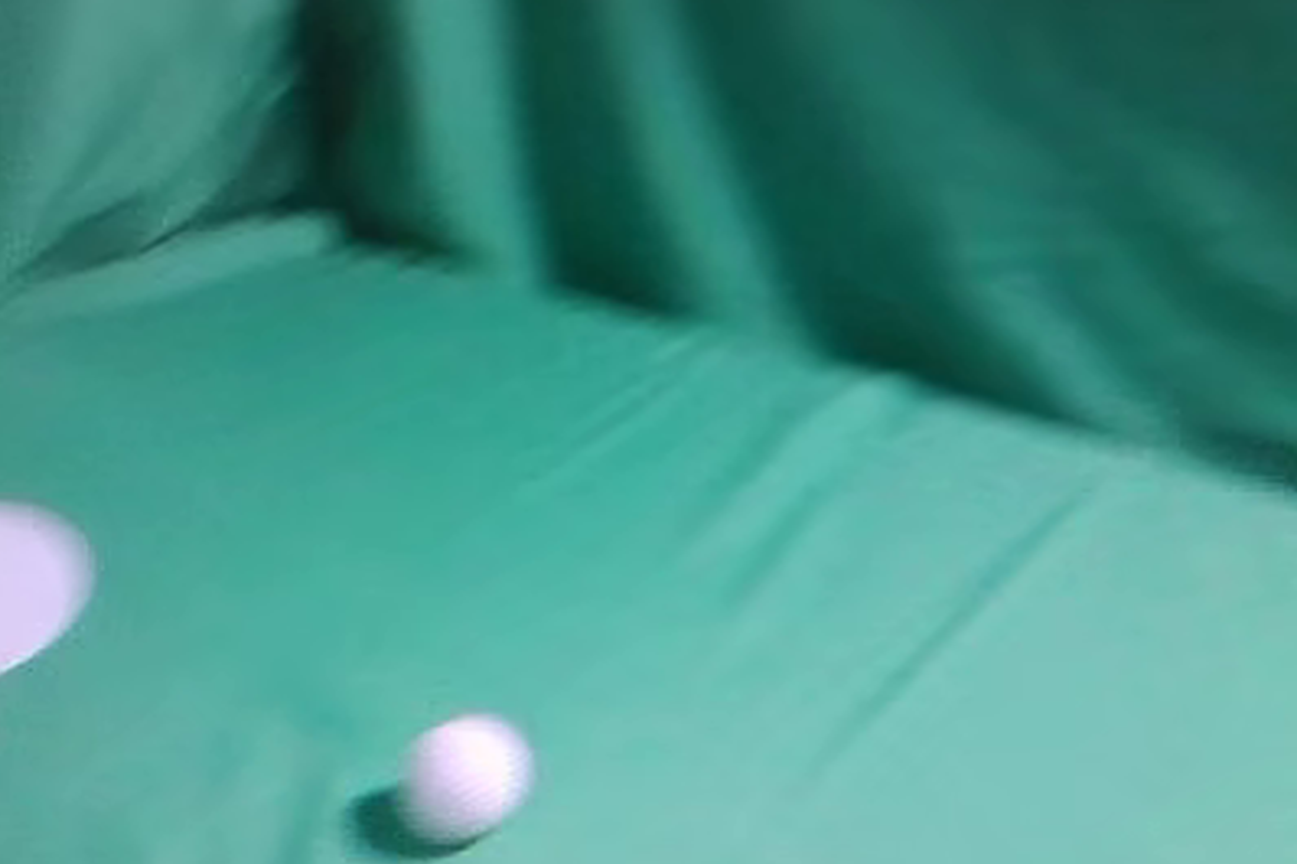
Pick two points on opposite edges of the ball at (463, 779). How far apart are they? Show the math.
True size ≈ 4.0 cm
Edge pixels: (422, 738), (504, 821)
Size in pixels = sqrt((504 - 422)^2 + (821 - 738)^2) = 117 px
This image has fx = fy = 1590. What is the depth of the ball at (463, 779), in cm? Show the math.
Depth = focal length * true size / size in pixels = 1590 * 4.0 / 117 = 54.4 cm
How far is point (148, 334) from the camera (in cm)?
94.9
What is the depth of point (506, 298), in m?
0.948
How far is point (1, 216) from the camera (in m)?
0.927
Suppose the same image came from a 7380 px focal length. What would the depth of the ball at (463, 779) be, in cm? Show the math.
Depth = focal length * true size / size in pixels = 7380 * 4.0 / 117 = 252.3 cm
